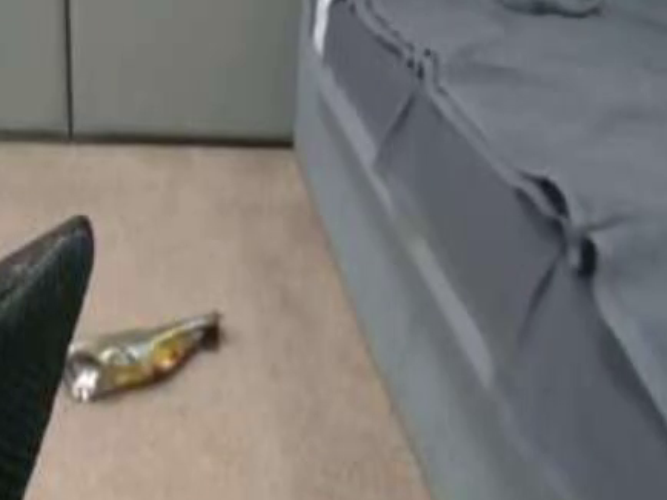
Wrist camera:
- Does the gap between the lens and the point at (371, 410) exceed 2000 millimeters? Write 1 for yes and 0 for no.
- 0
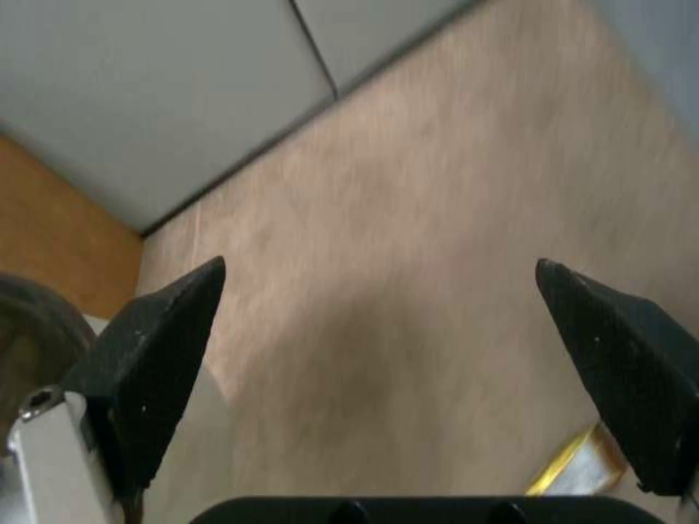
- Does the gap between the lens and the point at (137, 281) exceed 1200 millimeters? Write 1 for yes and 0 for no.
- 0
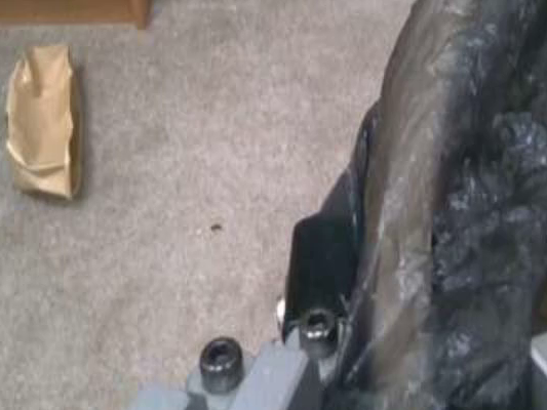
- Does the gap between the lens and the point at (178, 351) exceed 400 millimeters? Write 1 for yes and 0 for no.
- 1
